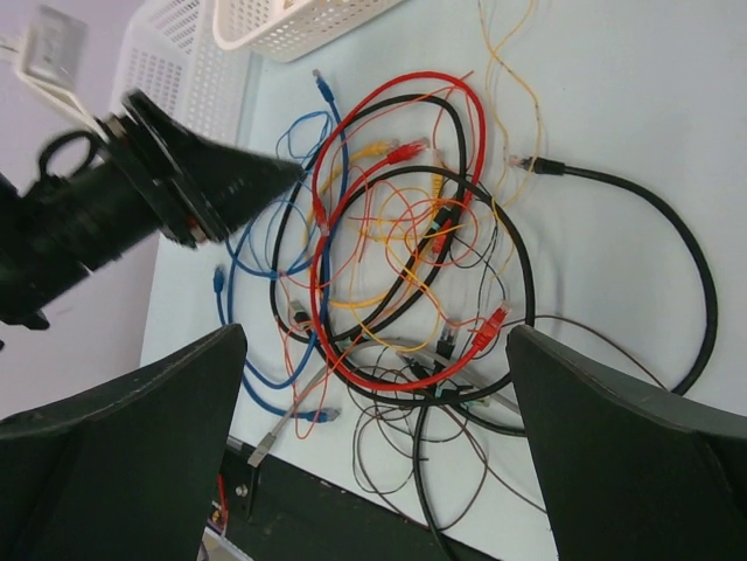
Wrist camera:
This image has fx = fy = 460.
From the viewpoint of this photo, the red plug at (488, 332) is 349 millimeters away.
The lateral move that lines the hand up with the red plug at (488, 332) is 85 millimeters to the right.
